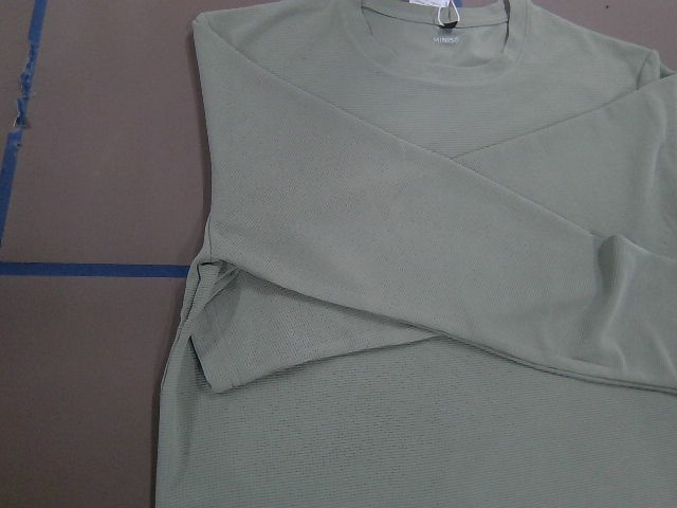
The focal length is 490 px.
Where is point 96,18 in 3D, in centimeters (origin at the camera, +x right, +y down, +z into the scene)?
(-21.5, -21.2, 43.6)

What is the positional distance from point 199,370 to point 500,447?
0.24 metres

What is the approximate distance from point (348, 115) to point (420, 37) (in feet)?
0.41

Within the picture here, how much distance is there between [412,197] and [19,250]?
0.31m

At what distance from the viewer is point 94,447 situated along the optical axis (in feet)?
1.09

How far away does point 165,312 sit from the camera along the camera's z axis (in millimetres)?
369

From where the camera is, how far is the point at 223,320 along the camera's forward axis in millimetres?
373

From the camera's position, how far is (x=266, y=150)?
0.42 meters

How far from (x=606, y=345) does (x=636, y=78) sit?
0.31 m

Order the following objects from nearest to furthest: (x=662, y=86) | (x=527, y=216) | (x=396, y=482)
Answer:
(x=396, y=482) → (x=527, y=216) → (x=662, y=86)

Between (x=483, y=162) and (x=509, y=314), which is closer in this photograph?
(x=509, y=314)

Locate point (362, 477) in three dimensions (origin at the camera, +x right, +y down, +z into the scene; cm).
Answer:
(1.7, 16.0, 35.7)

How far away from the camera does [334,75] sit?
0.46 m

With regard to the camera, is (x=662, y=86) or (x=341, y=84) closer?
(x=341, y=84)

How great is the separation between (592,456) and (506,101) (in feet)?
1.09

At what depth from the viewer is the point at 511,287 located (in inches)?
16.70

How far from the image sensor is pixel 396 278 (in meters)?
0.41

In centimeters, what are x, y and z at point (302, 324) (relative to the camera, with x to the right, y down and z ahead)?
(-2.9, 5.3, 38.3)

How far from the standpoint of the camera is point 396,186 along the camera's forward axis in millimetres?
436

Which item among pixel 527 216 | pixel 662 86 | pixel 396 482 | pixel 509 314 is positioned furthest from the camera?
pixel 662 86

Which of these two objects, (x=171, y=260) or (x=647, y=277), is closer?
(x=171, y=260)

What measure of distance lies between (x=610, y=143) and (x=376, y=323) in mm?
313

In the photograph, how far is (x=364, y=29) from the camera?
1.590ft
